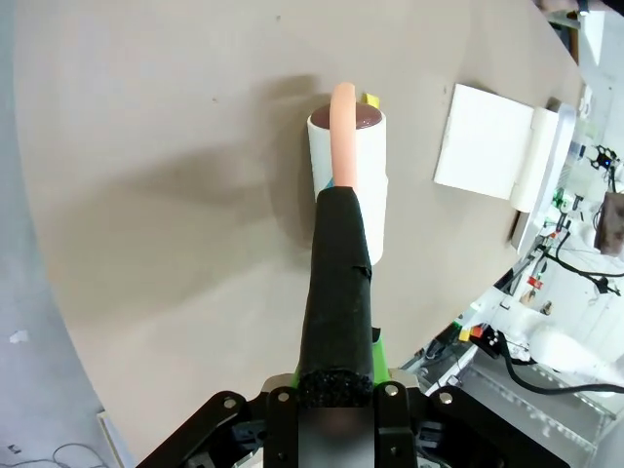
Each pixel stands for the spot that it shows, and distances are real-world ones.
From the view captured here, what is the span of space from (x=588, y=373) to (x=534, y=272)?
5.237ft

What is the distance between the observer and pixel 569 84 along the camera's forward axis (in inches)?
25.33

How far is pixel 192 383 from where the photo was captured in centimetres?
24.4

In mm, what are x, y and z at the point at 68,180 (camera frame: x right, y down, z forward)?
(-110, -26, 132)

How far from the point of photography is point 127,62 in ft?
0.415

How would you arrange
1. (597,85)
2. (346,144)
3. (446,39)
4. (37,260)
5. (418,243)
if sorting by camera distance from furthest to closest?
(597,85) > (37,260) > (418,243) > (446,39) > (346,144)

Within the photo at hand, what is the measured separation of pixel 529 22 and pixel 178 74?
0.491 meters

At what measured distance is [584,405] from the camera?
290.5cm

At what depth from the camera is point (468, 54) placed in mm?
294

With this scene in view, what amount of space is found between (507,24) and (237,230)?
1.293 feet

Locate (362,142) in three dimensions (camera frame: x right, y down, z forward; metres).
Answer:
(0.025, -0.048, 0.170)

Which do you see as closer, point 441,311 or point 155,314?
point 155,314

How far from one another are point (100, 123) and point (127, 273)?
0.081m

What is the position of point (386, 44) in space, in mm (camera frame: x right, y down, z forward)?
(52, -137, 220)

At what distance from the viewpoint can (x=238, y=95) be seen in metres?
0.171

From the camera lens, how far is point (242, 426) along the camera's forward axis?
0.293ft

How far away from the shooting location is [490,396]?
10.514 feet

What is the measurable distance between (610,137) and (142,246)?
3.744m

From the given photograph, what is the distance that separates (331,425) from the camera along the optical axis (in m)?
0.087

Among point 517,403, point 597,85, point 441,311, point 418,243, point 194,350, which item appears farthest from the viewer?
point 517,403

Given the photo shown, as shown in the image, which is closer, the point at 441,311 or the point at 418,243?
the point at 418,243

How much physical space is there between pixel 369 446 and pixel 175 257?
14.8 cm
